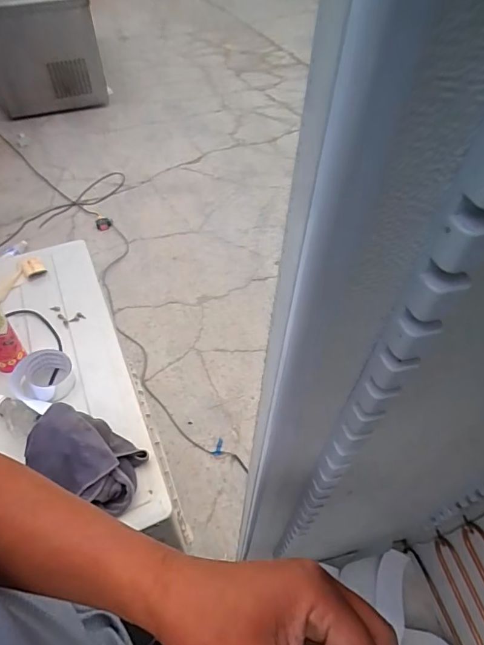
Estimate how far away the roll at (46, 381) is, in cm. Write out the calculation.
Edge pixels: (15, 397), (69, 358)
Real size: about 13.8 cm
Apparent size = sqrt((69 - 15)^2 + (397 - 358)^2) = 67 px
Focal length: about 420 px
Depth = focal length * real size / apparent size = 420 * 13.8 / 67 = 86.5 cm
